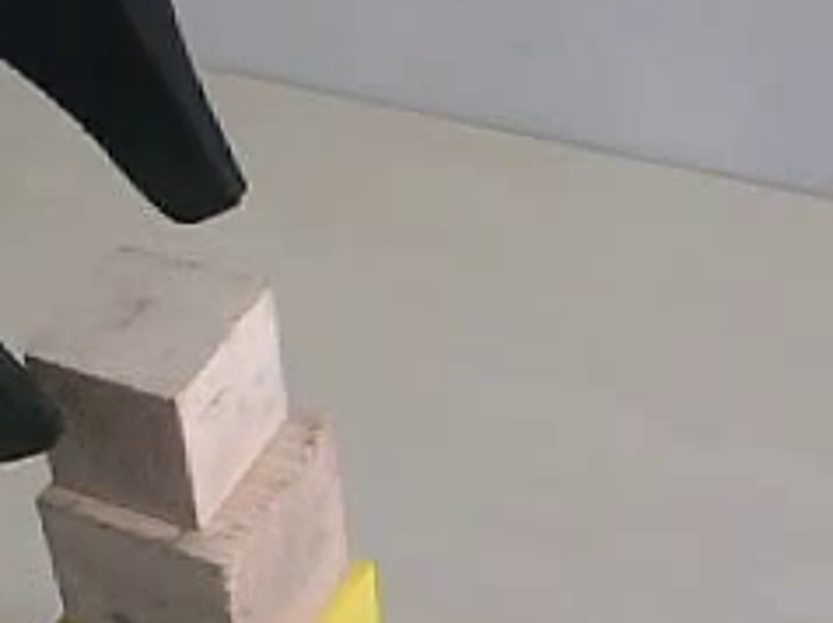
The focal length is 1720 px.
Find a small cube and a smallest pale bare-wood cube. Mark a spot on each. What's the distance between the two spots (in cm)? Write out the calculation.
Small cube: pixel (211, 607), depth ~ 37.3 cm
Smallest pale bare-wood cube: pixel (166, 376), depth ~ 34.8 cm
Gap in the image plane ~ 5.1 cm
Depth gap = 37.3 - 34.8 = 2.5 cm
Straight-line distance = sqrt(gap in the image plane**2 + depth gap**2) = sqrt(5.1**2 + 2.5**2) = 5.7 cm
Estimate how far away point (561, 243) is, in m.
0.727
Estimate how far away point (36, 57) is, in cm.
37.2
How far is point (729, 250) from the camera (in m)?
0.713
